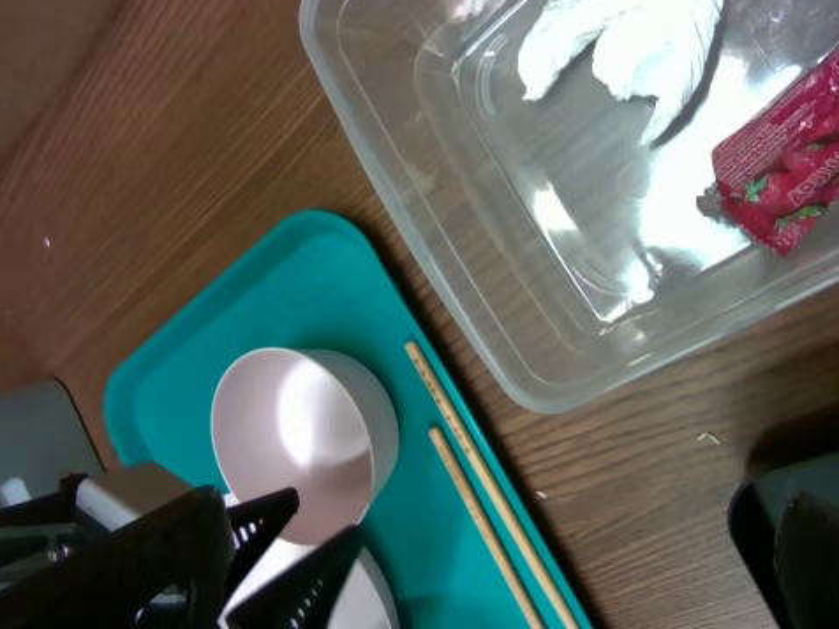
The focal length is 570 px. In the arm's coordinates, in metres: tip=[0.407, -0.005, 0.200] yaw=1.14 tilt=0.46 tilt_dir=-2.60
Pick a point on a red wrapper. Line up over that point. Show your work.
Red wrapper: pixel (790, 161)
Going straight down, the gripper lands at: (622, 361)
Error right in the picture ≈ 0.050 m
Error up in the picture ≈ 0.069 m
Picture right, in the arm's axes = (cos(yaw), sin(yaw)) = (cos(1.14), sin(1.14)) = (0.418, 0.909)
Picture up, in the arm's axes = (-sin(yaw), cos(yaw)) = (-0.909, 0.418)
Move = error right × picture right + error up × picture up = 0.050 × (0.418, 0.909) + 0.069 × (-0.909, 0.418) = (-0.042, 0.074) m
Goal = tip + move = (0.407, -0.005) + (-0.042, 0.074) = (0.365, 0.069) m
Length of the move = √((-0.042)² + 0.074²) = 0.085 m
Lined up before moving (within 0.02 m)? 0.085 ≥ 0.02, so no
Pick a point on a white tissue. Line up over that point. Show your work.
White tissue: pixel (653, 30)
Going straight down, the gripper lands at: (622, 361)
Error right in the picture ≈ -0.006 m (measured in the arm's xy plane; from this camera angle, the point appears right of the landing spot)
Error up in the picture ≈ 0.125 m
Picture right, in the arm's axes = (cos(yaw), sin(yaw)) = (cos(1.14), sin(1.14)) = (0.418, 0.909)
Picture up, in the arm's axes = (-sin(yaw), cos(yaw)) = (-0.909, 0.418)
Move = error right × picture right + error up × picture up = -0.006 × (0.418, 0.909) + 0.125 × (-0.909, 0.418) = (-0.116, 0.047) m
Goal = tip + move = (0.407, -0.005) + (-0.116, 0.047) = (0.291, 0.042) m
Length of the move = √((-0.116)² + 0.047²) = 0.125 m
Lined up before moving (within 0.02 m)? 0.125 ≥ 0.02, so no
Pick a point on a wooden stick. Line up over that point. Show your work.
Wooden stick: pixel (448, 411)
Going straight down, the gripper lands at: (622, 361)
Error right in the picture ≈ -0.114 m
Error up in the picture ≈ -0.065 m
Picture right, in the arm's axes = (cos(yaw), sin(yaw)) = (cos(1.14), sin(1.14)) = (0.418, 0.909)
Picture up, in the arm's axes = (-sin(yaw), cos(yaw)) = (-0.909, 0.418)
Move = error right × picture right + error up × picture up = -0.114 × (0.418, 0.909) + (-0.065) × (-0.909, 0.418) = (0.011, -0.131) m
Goal = tip + move = (0.407, -0.005) + (0.011, -0.131) = (0.418, -0.136) m
Length of the move = √(0.011² + (-0.131)²) = 0.131 m
Lined up before moving (within 0.02 m)? 0.131 ≥ 0.02, so no
